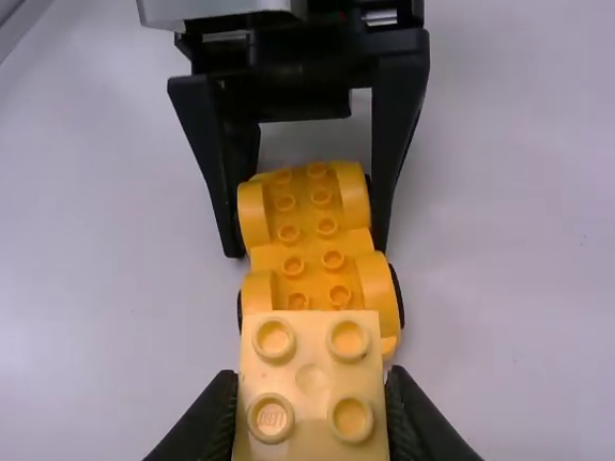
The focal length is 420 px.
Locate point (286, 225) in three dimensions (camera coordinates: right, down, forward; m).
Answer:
(-0.009, -0.002, 0.174)

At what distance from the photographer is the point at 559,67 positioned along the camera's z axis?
243mm

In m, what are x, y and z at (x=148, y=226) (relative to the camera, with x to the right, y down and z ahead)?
(-0.084, -0.002, 0.220)

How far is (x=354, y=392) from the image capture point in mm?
89

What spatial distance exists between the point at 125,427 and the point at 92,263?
0.283ft

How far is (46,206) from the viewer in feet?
0.785

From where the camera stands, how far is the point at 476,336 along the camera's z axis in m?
0.165

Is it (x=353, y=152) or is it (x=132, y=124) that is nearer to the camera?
(x=353, y=152)

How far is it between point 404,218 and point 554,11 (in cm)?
19.3

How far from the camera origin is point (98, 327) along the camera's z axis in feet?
0.624

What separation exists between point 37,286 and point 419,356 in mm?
186

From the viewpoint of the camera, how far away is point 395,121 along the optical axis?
0.157 metres

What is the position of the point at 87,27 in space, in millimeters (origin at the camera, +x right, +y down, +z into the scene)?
(-184, -170, 350)

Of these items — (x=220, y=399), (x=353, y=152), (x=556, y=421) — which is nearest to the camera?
(x=220, y=399)

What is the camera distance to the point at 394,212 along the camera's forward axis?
20.3 centimetres

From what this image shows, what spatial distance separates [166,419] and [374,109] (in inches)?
5.70

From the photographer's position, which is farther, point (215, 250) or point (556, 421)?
point (215, 250)

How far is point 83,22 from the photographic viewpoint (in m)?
0.356

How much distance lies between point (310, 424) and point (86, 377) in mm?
135

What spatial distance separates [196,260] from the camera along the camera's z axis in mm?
204

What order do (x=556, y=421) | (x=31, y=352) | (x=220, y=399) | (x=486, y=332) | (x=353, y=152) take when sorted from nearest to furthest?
(x=220, y=399)
(x=556, y=421)
(x=486, y=332)
(x=31, y=352)
(x=353, y=152)

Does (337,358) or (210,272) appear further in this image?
(210,272)

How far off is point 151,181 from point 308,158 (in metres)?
0.090
